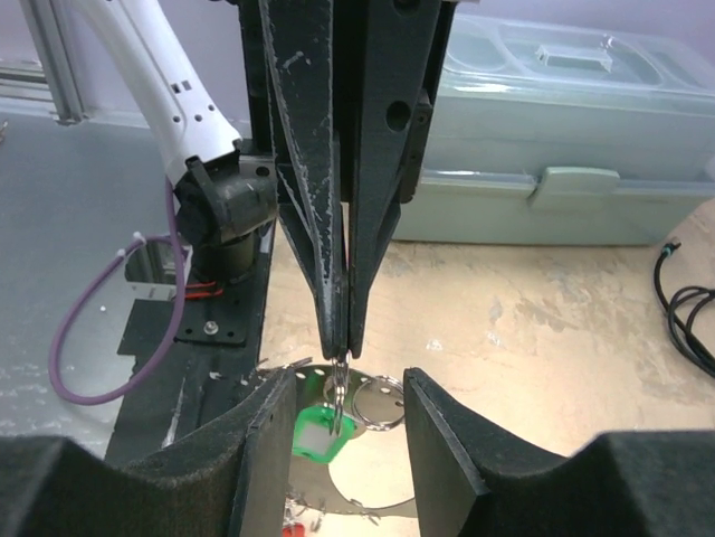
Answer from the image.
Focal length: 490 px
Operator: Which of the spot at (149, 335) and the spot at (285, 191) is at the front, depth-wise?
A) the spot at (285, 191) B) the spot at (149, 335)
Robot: A
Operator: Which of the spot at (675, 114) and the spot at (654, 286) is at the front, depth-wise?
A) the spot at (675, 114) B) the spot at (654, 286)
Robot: A
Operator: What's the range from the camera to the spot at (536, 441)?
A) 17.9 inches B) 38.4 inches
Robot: A
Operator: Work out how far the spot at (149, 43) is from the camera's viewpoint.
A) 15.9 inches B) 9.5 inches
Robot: A
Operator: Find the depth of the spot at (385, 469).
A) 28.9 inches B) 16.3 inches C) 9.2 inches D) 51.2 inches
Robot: B
